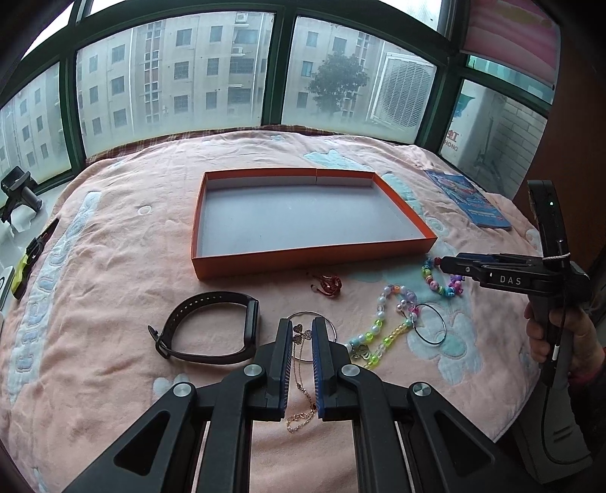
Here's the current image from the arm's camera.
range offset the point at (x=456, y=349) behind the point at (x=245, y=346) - 0.037 meters
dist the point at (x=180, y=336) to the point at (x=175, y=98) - 0.612 meters
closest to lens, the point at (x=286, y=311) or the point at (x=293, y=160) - The point at (x=286, y=311)
